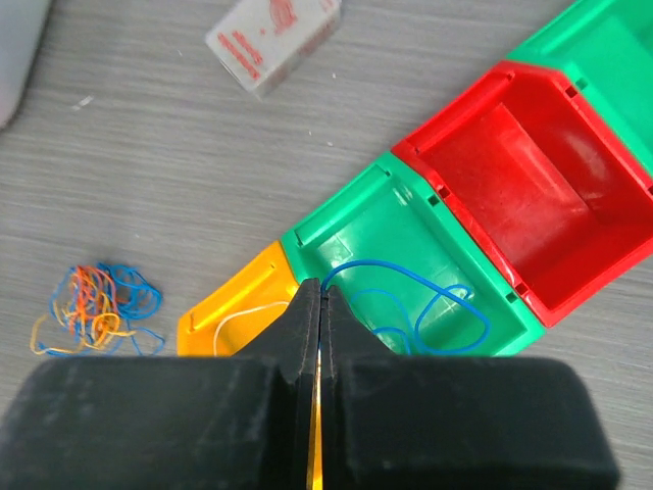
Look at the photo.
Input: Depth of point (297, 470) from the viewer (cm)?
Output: 6.8 centimeters
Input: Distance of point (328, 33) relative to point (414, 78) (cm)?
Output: 9.0 centimeters
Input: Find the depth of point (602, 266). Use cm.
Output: 28.4 centimeters
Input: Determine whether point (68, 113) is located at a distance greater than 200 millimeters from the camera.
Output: yes
